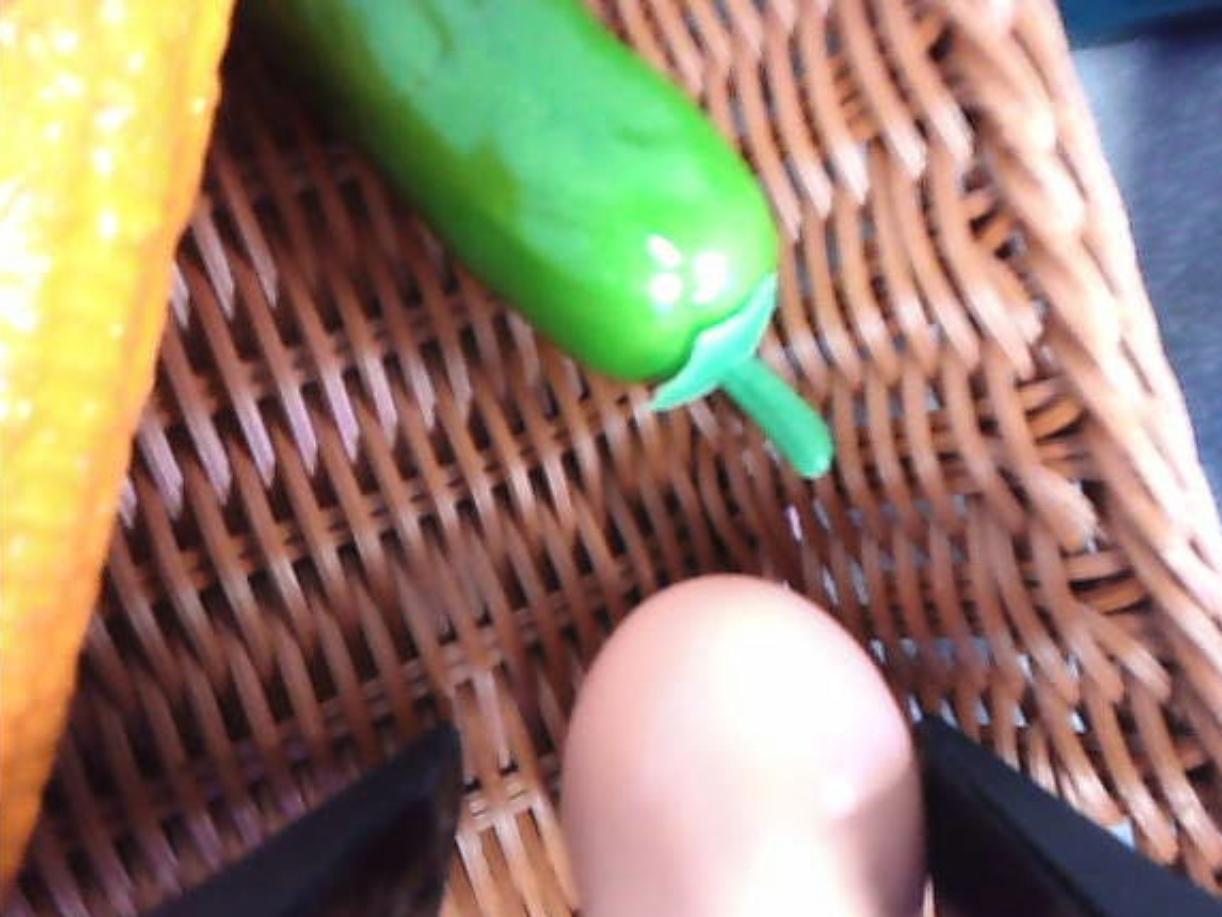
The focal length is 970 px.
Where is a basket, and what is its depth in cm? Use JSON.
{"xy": [1058, 491], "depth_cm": 11.2}
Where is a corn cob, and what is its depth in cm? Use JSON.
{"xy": [77, 384], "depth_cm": 8.4}
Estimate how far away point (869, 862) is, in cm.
10.0
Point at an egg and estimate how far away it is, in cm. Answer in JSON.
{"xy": [743, 800], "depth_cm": 9.8}
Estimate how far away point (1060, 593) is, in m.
0.115
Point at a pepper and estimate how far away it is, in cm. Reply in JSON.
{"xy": [557, 180], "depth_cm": 10.3}
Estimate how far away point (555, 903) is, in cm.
13.6
